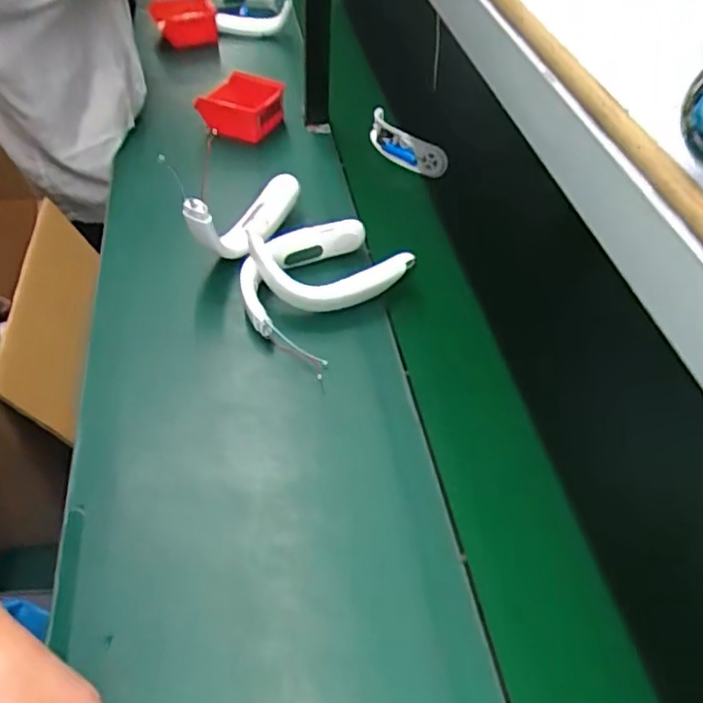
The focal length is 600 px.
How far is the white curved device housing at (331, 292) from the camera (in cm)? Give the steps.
Endpoints: (248, 241), (415, 263)
Physical span: about 22.4 cm
Span in the image = sqrt((415 - 248)^2 + (263 - 241)^2) = 168 px
Distance from the camera = focal length * physical span / span in the image = 600 * 22.4 / 168 = 80.0 cm
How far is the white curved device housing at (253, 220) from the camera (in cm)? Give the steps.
Endpoints: (184, 220), (300, 190)
Physical span: about 16.8 cm
Span in the image = sqrt((300 - 184)^2 + (220 - 190)^2) = 120 px
Distance from the camera = focal length * physical span / span in the image = 600 * 16.8 / 120 = 84.0 cm
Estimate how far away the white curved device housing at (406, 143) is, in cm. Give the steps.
Endpoints: (372, 124), (444, 174)
Physical span: about 15.6 cm
Span in the image = sqrt((444 - 372)^2 + (174 - 124)^2) = 88 px
Distance from the camera = focal length * physical span / span in the image = 600 * 15.6 / 88 = 106.4 cm
